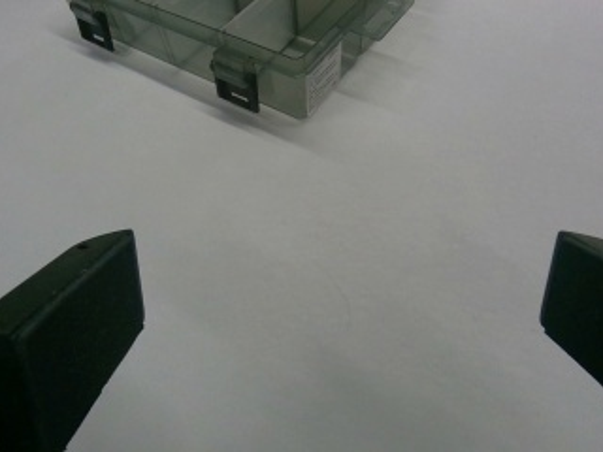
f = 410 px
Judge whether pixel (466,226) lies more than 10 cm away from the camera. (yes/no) Yes.
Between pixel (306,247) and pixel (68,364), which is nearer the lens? pixel (68,364)
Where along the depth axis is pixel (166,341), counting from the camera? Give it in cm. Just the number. 17.2
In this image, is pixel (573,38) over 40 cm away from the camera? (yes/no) No.
